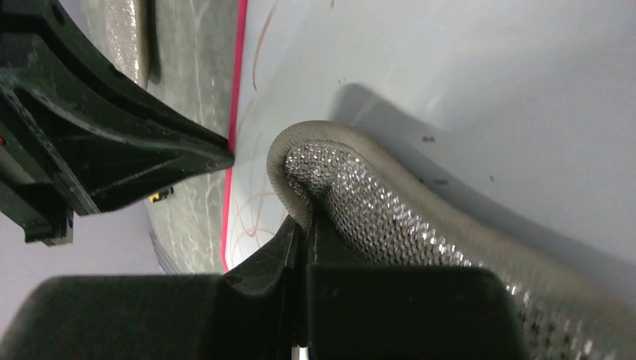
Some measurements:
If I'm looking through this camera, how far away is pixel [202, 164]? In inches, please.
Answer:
8
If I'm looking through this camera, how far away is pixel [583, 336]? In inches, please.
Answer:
3
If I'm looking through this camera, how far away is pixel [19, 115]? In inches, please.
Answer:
4
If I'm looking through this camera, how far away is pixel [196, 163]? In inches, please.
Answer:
8
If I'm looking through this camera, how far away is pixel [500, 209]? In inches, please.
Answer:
4
